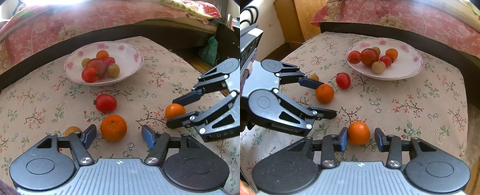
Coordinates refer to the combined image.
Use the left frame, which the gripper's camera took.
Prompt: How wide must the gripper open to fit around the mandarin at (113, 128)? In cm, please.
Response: Somewhere near 3.5 centimeters.

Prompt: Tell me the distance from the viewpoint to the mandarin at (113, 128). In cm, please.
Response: The depth is 14.0 centimeters.

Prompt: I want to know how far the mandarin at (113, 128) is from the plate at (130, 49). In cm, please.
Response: Straight line: 21.7 centimeters.

